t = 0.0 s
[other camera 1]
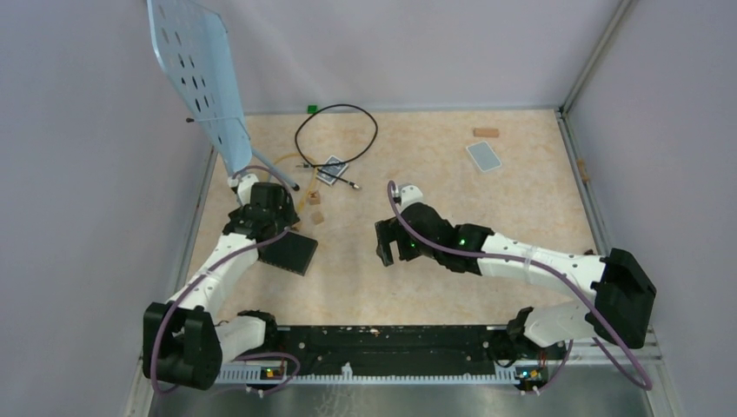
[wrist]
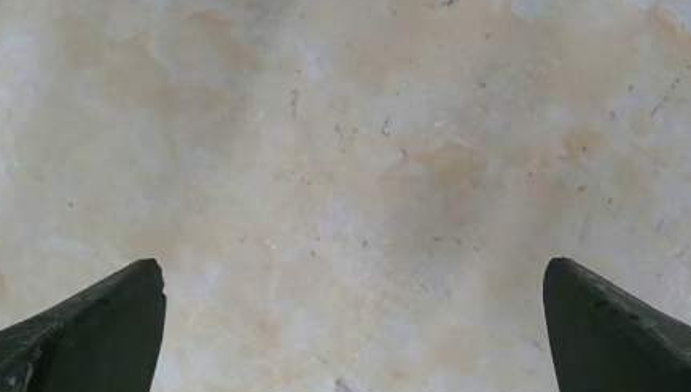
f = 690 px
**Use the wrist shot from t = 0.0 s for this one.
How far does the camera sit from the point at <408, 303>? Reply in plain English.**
Measured from the camera, the point at <408, 303> is 27.1 centimetres away.

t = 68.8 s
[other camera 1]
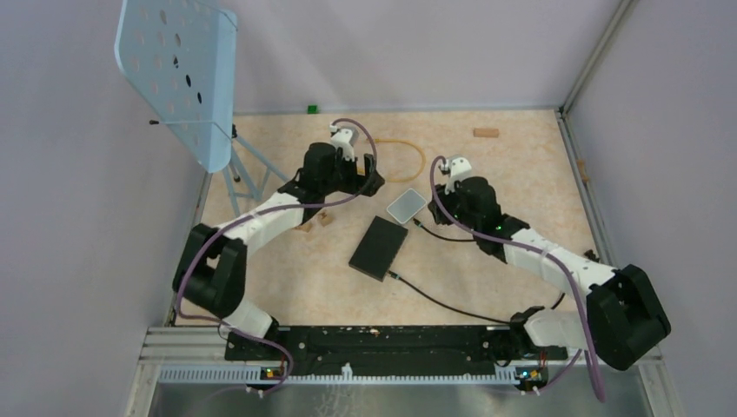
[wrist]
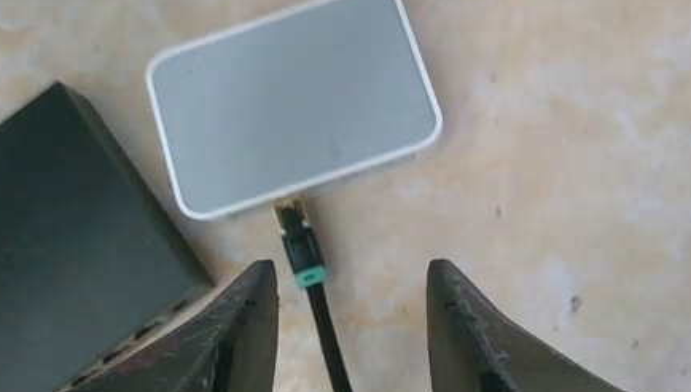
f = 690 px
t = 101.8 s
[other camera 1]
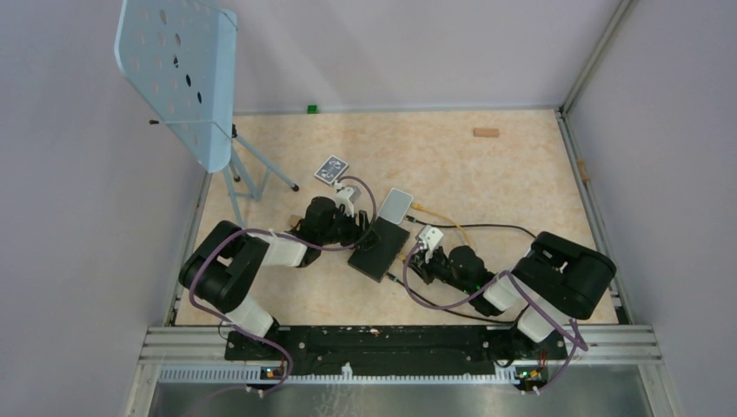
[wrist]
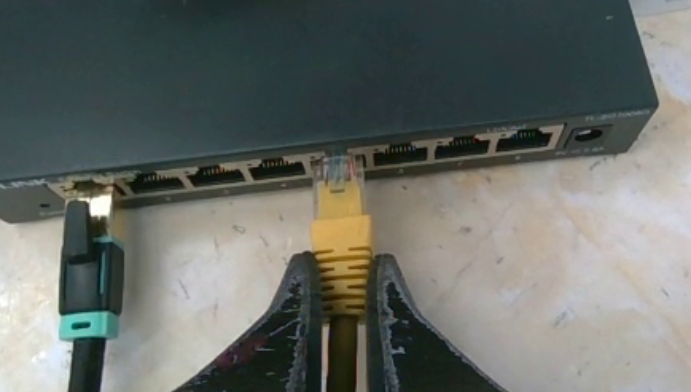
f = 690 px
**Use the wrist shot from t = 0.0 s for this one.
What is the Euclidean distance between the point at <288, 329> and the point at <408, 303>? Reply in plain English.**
A straight line from the point at <288, 329> to the point at <408, 303> would be 5.2 centimetres long.

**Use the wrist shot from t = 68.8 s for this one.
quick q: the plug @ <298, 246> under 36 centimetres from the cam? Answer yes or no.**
Yes

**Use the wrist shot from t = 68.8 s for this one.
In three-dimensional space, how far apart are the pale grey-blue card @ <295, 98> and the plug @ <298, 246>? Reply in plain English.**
Taking depth into account, the pale grey-blue card @ <295, 98> and the plug @ <298, 246> are 5.6 centimetres apart.

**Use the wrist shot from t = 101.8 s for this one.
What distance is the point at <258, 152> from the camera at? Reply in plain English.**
The depth of the point at <258, 152> is 15.4 centimetres.

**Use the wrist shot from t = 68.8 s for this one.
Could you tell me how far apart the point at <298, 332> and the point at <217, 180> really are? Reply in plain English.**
As the crow flies, the point at <298, 332> to the point at <217, 180> is 6.6 centimetres.

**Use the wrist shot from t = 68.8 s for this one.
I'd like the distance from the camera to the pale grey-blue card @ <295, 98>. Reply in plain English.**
The distance between the lens and the pale grey-blue card @ <295, 98> is 26.0 centimetres.

